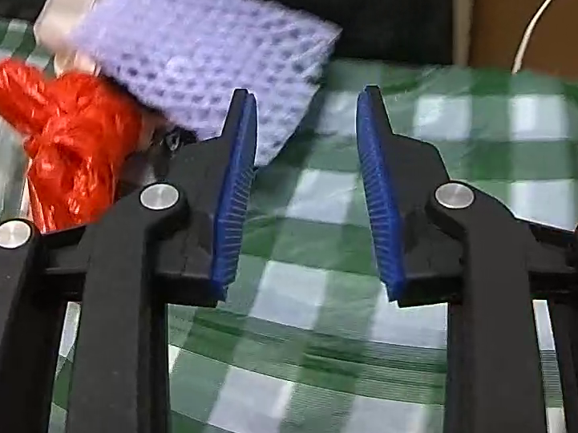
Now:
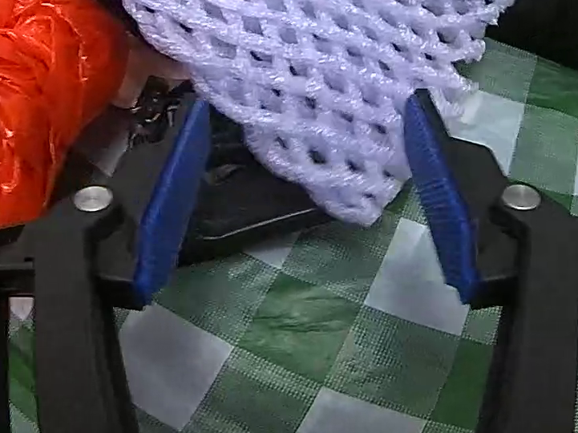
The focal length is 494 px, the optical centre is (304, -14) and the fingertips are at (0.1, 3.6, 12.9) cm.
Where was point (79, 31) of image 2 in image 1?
[113, 107]
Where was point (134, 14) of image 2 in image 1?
[134, 92]
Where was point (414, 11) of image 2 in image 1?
[275, 58]
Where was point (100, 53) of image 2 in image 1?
[126, 116]
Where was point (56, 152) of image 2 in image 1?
[114, 171]
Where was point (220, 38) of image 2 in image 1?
[176, 93]
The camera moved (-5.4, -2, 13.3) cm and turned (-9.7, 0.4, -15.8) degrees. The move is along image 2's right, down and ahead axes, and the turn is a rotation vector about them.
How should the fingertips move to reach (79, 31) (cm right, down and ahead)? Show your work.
Match in image 1: (113, 107)
Lens distortion: too large to triangulate
Estimated depth ≈ 13.4 cm
Right of the camera ≈ -6.6 cm
Down from the camera ≈ 1.3 cm
Offset = (right, down, depth) - fingertips = (-6.6, 1.3, 13.4) - (0.1, 3.6, 12.9) = (-6.7, -2.3, 0.5) cm
If I closed now, would that point be between the fingertips? no
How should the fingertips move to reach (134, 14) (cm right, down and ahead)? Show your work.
Match in image 1: (134, 92)
Lens distortion: too large to triangulate
Estimated depth ≈ 12.4 cm
Right of the camera ≈ -4.5 cm
Down from the camera ≈ 0.8 cm
Offset = (right, down, depth) - fingertips = (-4.5, 0.8, 12.4) - (0.1, 3.6, 12.9) = (-4.6, -2.8, -0.5) cm
If I closed now, would that point be between the fingertips? no
